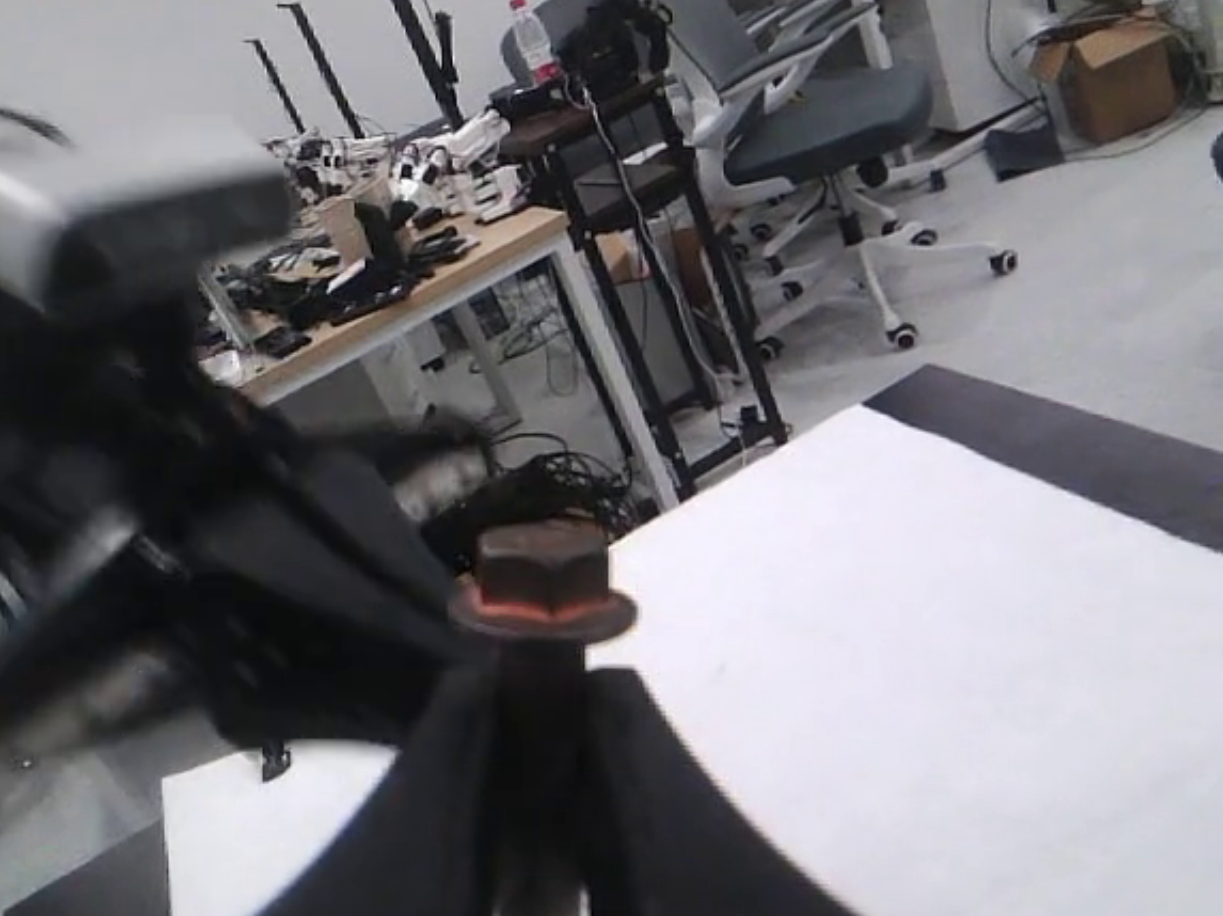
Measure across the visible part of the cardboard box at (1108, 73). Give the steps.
True span ≈ 31.6 cm
Opposite edges: (1095, 29), (1127, 133)
Span in the image = √((1127 − 1095)² + (133 − 29)²) = 109 px
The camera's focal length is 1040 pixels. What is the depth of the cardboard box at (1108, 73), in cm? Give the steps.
Depth = focal length × true span / span in the image = 1040 × 31.6 / 109 = 301.5 cm
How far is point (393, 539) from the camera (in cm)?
23.4
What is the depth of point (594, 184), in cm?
222.4
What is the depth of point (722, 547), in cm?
74.9
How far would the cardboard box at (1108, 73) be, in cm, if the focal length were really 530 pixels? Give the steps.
Depth = focal length × true span / span in the image = 530 × 31.6 / 109 = 153.7 cm
